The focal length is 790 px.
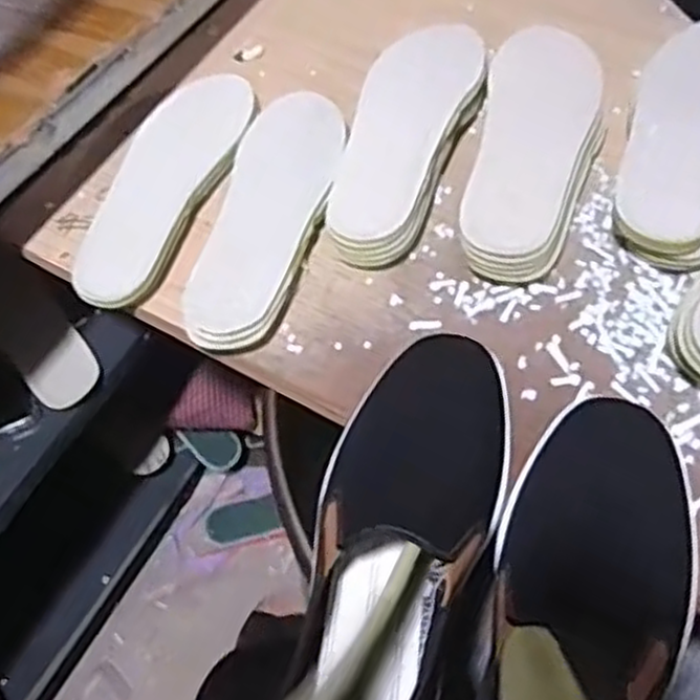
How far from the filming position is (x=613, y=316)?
54.7 cm

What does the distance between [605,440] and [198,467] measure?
770mm

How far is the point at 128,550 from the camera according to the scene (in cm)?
101.9

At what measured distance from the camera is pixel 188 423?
1059 mm

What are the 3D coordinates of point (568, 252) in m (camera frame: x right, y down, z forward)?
(0.157, -0.073, 0.579)

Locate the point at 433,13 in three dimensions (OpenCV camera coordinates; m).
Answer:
(0.080, -0.325, 0.744)

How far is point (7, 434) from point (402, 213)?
43.5 centimetres

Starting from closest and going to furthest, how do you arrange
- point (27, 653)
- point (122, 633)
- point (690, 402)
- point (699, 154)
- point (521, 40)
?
point (690, 402) < point (699, 154) < point (521, 40) < point (27, 653) < point (122, 633)

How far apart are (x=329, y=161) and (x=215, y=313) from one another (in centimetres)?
15.1

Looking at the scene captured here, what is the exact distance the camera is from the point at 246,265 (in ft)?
1.804

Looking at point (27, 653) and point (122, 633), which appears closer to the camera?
point (27, 653)

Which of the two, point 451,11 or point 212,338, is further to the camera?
point 451,11

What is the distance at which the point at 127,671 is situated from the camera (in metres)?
1.032

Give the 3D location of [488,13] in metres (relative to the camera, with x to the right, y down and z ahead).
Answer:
(0.131, -0.322, 0.739)

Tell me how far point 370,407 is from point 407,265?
13.7cm

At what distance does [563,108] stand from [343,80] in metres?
0.198

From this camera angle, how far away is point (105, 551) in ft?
3.264

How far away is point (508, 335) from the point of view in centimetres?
54.7

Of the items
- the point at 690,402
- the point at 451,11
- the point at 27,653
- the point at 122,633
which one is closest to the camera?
the point at 690,402

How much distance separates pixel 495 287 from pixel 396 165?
0.115m

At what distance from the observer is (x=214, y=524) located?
1.126 meters

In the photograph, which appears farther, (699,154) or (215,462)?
(215,462)

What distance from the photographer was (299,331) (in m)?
0.557
